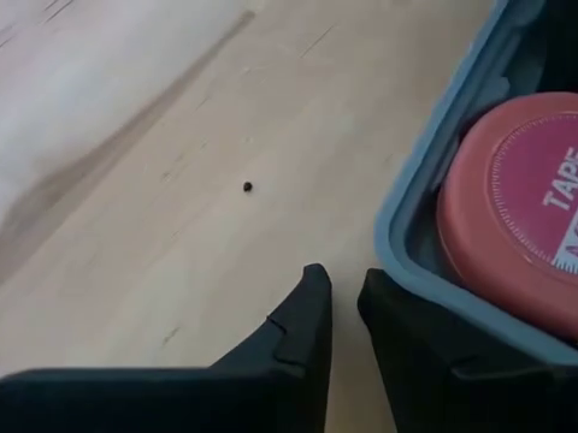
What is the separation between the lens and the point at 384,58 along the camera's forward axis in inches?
4.90

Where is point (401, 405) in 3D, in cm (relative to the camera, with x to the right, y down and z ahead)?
(2.4, 4.0, 8.0)

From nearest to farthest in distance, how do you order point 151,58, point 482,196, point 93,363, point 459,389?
1. point 459,389
2. point 482,196
3. point 93,363
4. point 151,58

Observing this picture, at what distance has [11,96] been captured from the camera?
145 millimetres

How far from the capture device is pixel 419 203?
0.09 meters

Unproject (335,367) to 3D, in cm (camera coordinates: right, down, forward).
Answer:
(1.1, 3.5, 9.0)

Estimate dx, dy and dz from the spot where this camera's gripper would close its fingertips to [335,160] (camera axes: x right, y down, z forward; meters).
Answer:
(-0.005, -0.037, 0.005)

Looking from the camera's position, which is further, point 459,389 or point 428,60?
point 428,60

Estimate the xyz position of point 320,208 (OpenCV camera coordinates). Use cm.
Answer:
(0.9, -0.2, 10.6)

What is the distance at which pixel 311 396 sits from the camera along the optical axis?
58 mm

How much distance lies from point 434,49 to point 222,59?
0.07 meters

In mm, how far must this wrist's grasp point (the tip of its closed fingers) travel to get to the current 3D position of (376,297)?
19

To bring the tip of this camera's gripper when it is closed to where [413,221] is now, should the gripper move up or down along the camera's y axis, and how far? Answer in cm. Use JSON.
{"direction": "up", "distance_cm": 1.9}

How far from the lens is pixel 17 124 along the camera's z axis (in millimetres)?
140

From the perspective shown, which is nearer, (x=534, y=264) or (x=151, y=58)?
(x=534, y=264)

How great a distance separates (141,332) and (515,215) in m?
0.10

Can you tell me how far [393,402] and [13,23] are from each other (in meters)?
0.19

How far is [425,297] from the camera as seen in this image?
75mm

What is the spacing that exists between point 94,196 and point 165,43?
6.0 centimetres

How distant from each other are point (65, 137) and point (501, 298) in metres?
0.14

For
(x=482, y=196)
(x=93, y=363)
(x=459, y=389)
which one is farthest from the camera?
(x=93, y=363)

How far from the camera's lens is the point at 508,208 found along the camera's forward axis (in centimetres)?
7.3

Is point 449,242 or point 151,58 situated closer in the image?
point 449,242

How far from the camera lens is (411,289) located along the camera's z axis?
3.00 inches

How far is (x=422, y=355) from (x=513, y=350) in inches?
0.60

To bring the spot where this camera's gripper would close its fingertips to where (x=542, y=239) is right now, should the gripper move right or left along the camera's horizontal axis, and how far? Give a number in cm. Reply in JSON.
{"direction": "right", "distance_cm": 3.0}

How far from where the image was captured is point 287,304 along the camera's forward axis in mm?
81
